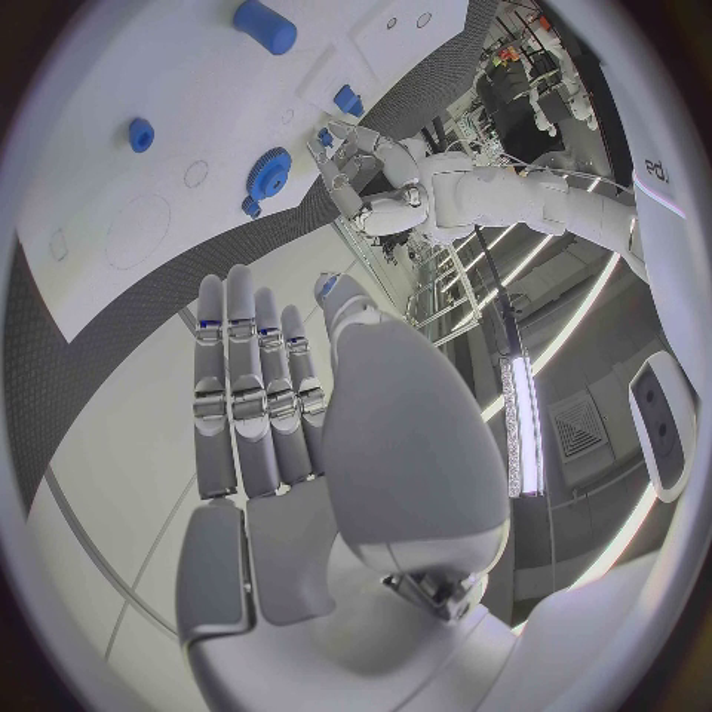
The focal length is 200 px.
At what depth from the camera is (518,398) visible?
48.6 cm

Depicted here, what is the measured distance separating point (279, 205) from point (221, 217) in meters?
0.13

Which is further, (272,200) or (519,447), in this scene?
(519,447)

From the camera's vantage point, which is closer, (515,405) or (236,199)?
(236,199)

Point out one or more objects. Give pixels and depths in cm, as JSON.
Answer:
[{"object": "long ceiling strip light", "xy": [521, 402], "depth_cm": 47.6}]

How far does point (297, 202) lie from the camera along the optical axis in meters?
0.35

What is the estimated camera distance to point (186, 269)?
20.6cm

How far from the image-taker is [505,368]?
0.54 m

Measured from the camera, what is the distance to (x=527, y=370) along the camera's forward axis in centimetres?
49.1

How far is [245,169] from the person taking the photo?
0.542 ft

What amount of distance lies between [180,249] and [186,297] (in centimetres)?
11.0

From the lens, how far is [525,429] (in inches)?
17.42

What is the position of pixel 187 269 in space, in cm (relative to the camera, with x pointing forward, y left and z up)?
(21.0, 22.0, 9.4)

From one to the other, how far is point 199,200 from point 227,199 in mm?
42

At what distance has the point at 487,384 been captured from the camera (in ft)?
6.33

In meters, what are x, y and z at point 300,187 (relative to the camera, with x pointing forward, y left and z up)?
(0.306, 0.088, 0.241)

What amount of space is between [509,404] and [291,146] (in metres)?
0.72
